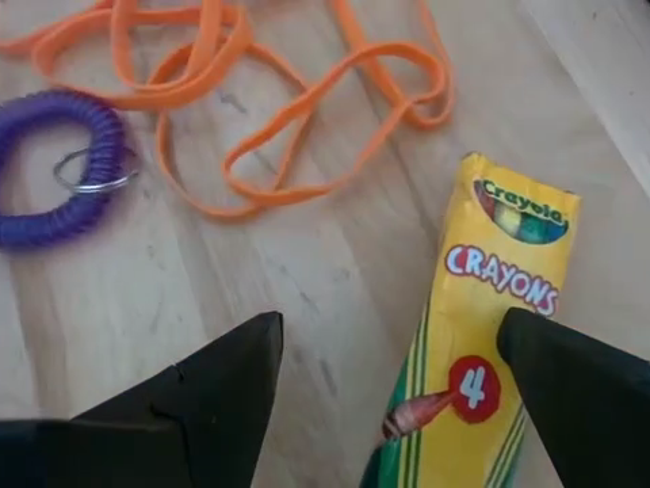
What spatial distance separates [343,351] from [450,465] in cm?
3.6

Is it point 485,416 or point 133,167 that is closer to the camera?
point 485,416

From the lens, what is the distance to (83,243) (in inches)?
4.69

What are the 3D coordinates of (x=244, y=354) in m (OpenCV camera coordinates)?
(-0.015, 0.020, 0.082)

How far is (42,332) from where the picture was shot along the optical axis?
0.12 m

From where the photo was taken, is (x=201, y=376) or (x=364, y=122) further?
(x=364, y=122)

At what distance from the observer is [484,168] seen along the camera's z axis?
104 mm

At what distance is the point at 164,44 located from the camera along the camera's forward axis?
5.14 inches

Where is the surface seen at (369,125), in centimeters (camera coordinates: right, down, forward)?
(1.3, -3.3, 12.3)

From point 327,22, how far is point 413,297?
84 millimetres

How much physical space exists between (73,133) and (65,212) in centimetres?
2.3

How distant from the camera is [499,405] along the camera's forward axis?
9.4 cm

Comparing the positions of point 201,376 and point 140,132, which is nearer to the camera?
point 201,376

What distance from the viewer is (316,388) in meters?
0.11

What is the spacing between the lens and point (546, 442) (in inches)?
3.38

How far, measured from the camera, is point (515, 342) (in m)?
0.10

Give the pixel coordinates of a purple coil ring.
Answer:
[34,171]

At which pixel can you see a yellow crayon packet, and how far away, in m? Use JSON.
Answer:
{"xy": [493, 283], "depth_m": 0.100}

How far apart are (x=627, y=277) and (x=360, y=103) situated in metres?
0.09
